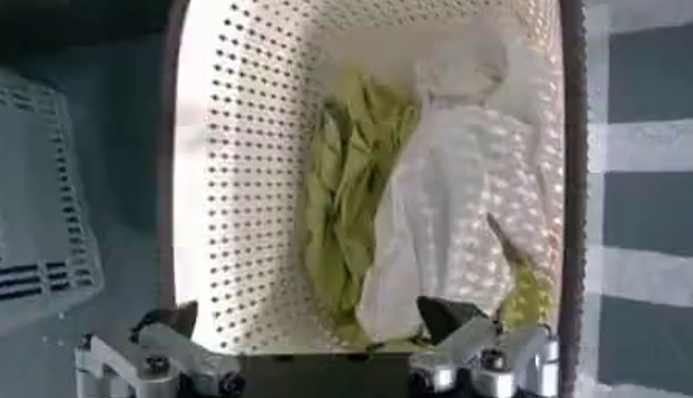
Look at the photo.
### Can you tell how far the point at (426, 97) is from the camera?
I'd say 495 mm.

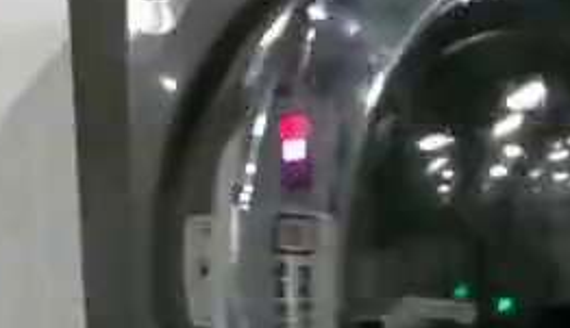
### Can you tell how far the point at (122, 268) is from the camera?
I'd say 527 mm.

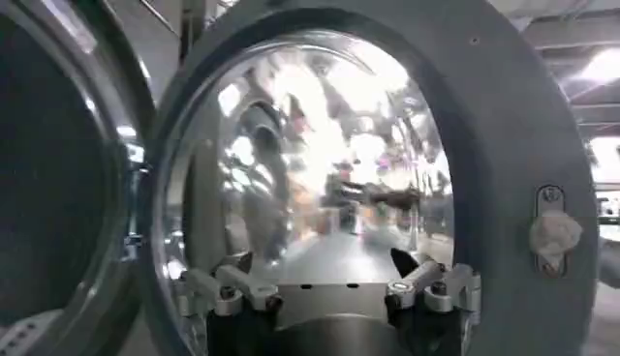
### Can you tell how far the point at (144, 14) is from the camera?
I'd say 503 mm.

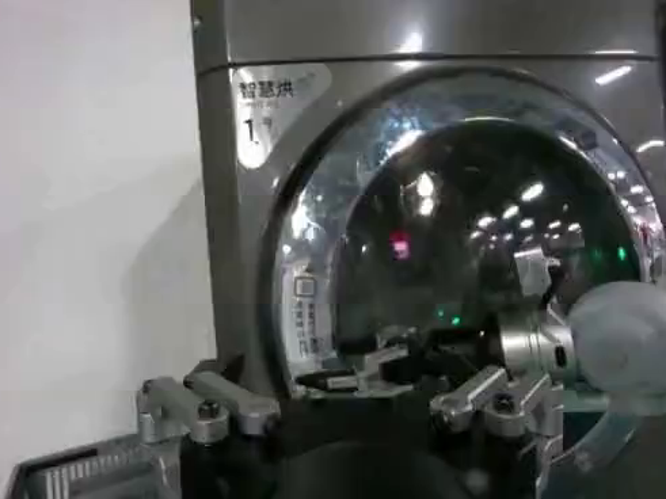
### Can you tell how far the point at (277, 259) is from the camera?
I'd say 533 mm.

